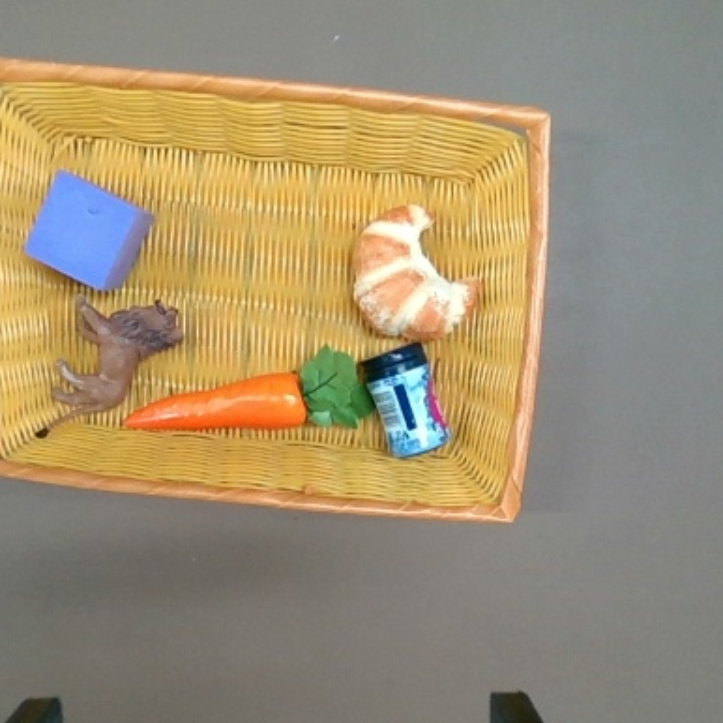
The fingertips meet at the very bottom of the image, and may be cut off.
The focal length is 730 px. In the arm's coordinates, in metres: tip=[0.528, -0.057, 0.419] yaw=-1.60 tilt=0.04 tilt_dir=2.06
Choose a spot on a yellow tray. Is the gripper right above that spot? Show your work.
Yellow tray: pixel (251, 83)
Going straight down, the gripper lands at: (325, 448)
Error right in the image ~ -0.042 m
Error up in the image ~ 0.251 m
Image right, in the arm's axes = (cos(yaw), sin(yaw)) = (cos(-1.60), sin(-1.60)) = (-0.029, -1.000)
Image up, in the arm's axes = (-sin(yaw), cos(yaw)) = (1.000, -0.029)
Move = error right * image right + error up * image up = -0.042 * (-0.029, -1.000) + 0.251 * (1.000, -0.029) = (0.252, 0.035) m
New position = tip + move = (0.528, -0.057) + (0.252, 0.035) = (0.780, -0.022) m
Distance to move = sqrt(0.252**2 + 0.035**2) = 0.254 m
Lined up (within 0.02 m)? 0.254 >= 0.02, so no
